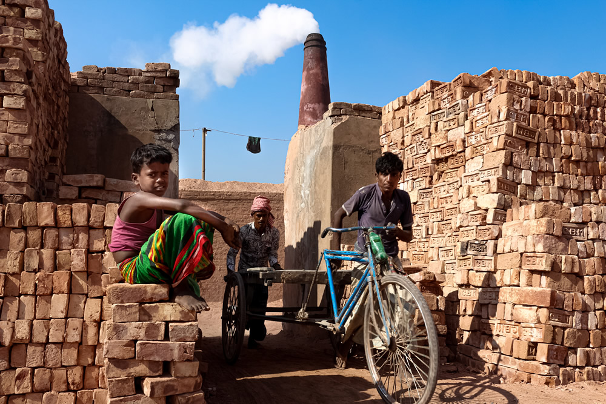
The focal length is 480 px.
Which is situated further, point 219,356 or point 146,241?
point 219,356

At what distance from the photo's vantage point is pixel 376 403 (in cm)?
387

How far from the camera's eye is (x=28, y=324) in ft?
14.4

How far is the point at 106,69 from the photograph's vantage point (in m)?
7.74

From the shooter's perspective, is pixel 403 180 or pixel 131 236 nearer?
pixel 131 236

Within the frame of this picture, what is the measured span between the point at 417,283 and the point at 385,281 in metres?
1.90

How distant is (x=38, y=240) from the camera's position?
445 cm

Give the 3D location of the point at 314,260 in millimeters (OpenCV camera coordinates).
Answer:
(182, 954, 7859)

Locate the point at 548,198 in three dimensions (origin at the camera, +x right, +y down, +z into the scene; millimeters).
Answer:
(2760, -34, 5438)

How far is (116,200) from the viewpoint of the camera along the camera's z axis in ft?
19.3

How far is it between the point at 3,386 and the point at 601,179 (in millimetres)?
6606

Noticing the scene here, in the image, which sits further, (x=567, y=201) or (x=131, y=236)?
(x=567, y=201)

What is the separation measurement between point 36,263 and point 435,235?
4.56m

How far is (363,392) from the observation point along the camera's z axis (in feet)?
13.7

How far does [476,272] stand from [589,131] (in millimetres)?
2200

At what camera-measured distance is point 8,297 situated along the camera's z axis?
14.4 ft

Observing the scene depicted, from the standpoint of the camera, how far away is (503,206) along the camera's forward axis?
5262 mm

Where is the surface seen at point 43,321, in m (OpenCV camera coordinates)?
(-2.38, 1.09, 4.43)

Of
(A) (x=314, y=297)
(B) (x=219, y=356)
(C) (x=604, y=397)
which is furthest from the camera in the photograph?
(A) (x=314, y=297)

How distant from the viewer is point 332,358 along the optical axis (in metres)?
5.97

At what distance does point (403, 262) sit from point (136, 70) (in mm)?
5205

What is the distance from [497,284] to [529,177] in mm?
1269

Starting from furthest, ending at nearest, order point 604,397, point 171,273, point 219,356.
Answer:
point 219,356 > point 604,397 > point 171,273
